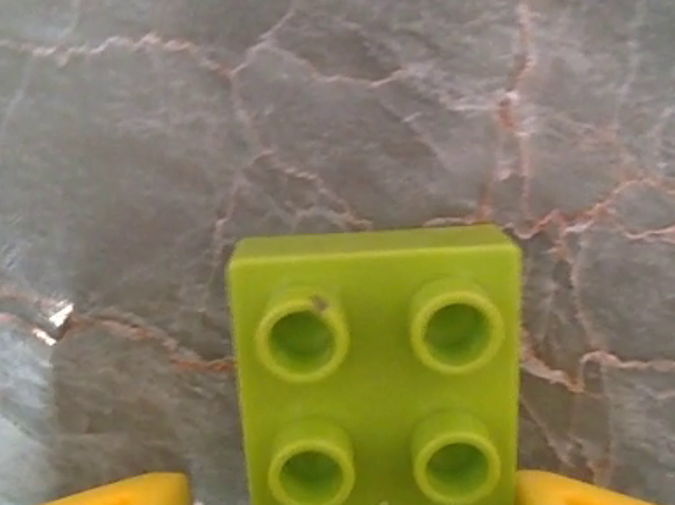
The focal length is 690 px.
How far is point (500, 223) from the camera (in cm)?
8.3
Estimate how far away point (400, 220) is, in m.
0.082
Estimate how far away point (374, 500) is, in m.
0.081
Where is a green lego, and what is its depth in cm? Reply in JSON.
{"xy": [376, 339], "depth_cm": 7.5}
